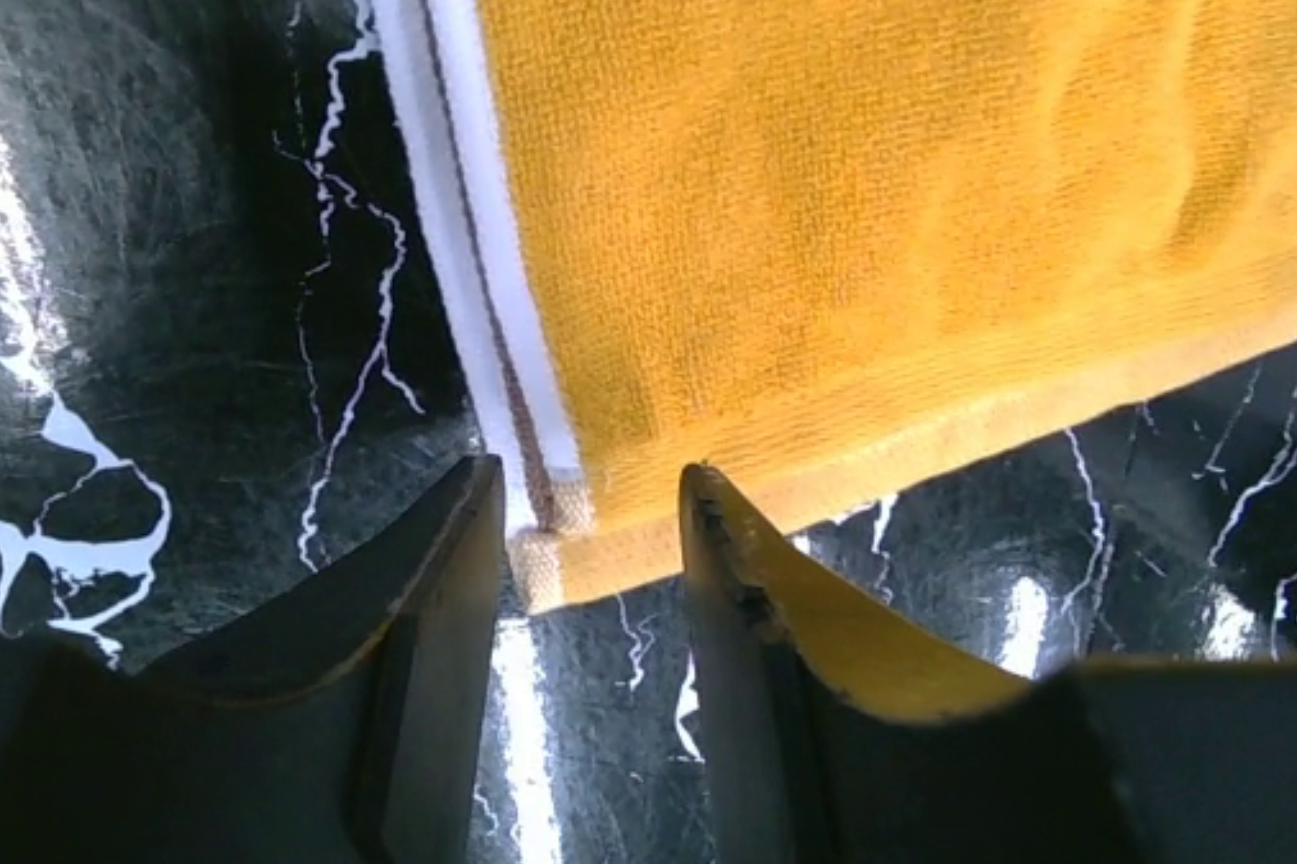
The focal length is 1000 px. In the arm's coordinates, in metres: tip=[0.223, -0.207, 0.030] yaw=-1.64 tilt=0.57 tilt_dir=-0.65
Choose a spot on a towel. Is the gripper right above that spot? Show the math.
Towel: pixel (888, 106)
Spot straight below the gripper: (555, 442)
Gap right in the image ~ 0.053 m
Gap up in the image ~ 0.054 m
Image right, in the arm's axes = (cos(yaw), sin(yaw)) = (cos(-1.64), sin(-1.64)) = (-0.069, -0.998)
Image up, in the arm's axes = (-sin(yaw), cos(yaw)) = (0.998, -0.069)
Move = gap right * image right + gap up * image up = 0.053 * (-0.069, -0.998) + 0.054 * (0.998, -0.069) = (0.050, -0.057) m
New position = tip + move = (0.223, -0.207) + (0.050, -0.057) = (0.273, -0.264) m
Length of the move = sqrt(0.050**2 + (-0.057)**2) = 0.076 m
Lined up (within 0.02 m)? 0.076 >= 0.02, so no
